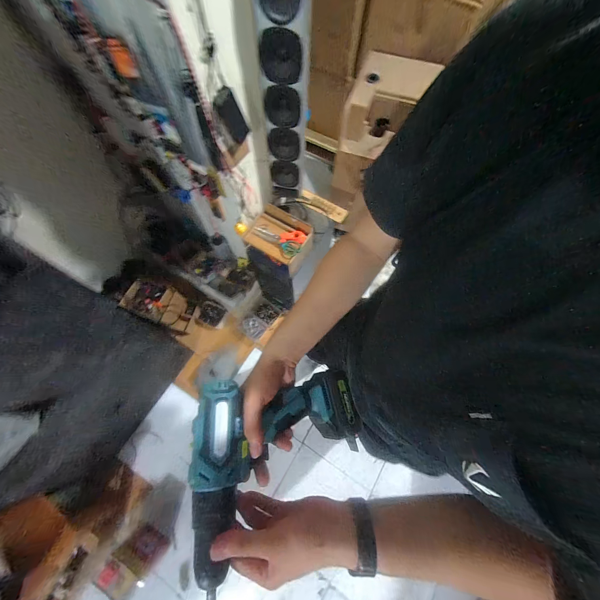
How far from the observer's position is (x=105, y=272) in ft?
4.533

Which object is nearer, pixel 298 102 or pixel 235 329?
pixel 298 102

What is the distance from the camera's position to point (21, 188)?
102.6cm

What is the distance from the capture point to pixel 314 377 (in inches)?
16.33

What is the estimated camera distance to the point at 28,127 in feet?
3.012

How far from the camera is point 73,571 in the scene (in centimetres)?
105.4

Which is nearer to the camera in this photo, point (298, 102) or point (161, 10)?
point (161, 10)

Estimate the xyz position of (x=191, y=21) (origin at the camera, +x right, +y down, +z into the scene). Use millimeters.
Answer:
(-210, -538, 490)

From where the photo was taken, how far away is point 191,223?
1375 mm

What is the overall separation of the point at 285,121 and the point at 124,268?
121.2 centimetres

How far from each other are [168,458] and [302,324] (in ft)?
4.591

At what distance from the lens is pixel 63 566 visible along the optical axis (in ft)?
3.379

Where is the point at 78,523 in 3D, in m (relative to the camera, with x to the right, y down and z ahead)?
(-0.959, 0.971, 1.101)

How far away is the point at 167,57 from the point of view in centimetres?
52.7

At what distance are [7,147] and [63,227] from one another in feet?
1.088

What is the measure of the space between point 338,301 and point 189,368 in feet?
4.448

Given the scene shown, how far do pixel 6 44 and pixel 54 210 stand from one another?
1.925 ft

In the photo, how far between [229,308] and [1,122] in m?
1.120

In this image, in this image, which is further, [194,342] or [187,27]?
[194,342]

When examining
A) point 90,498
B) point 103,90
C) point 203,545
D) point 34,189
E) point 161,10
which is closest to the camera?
point 203,545

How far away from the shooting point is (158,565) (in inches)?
44.89

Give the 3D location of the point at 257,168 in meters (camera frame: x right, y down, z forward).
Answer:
(-0.152, -0.472, 0.909)

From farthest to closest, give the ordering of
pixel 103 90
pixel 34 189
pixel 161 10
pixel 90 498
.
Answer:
pixel 90 498 → pixel 34 189 → pixel 103 90 → pixel 161 10
